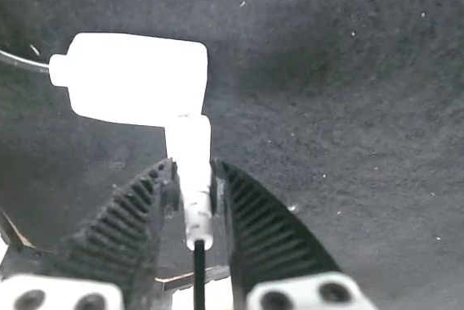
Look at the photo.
camera-to-white rectangular plastic socket block at x=122, y=78 distance: 13 centimetres
grip width for the white rectangular plastic socket block at x=122, y=78: 3 centimetres
the white rectangular plastic socket block at x=122, y=78 tip-to-tip length: 6 centimetres
